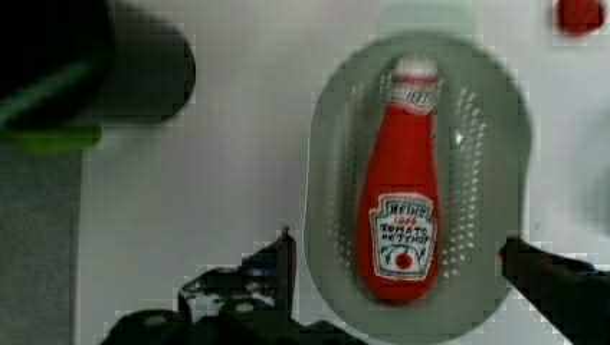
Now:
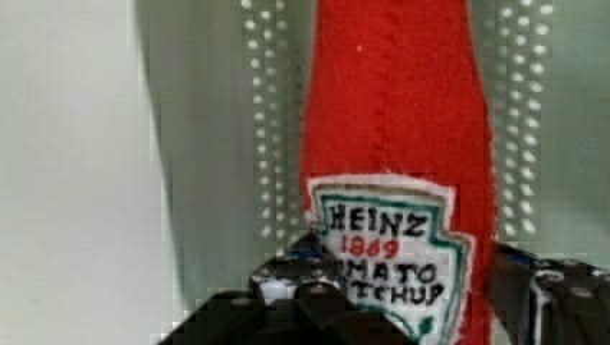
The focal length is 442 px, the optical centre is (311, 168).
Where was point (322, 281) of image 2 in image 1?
on the gripper
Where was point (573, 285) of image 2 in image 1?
on the gripper
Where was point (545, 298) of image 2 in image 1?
on the gripper
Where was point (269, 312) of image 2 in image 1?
on the gripper
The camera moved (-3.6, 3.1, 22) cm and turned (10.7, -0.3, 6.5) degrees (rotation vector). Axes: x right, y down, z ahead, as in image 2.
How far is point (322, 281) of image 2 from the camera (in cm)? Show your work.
In image 1: it moves with the camera, so can't triangulate
Estimated depth ≈ 11.7 cm
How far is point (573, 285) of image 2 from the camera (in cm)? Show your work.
In image 1: it moves with the camera, so can't triangulate
Estimated depth ≈ 11.6 cm
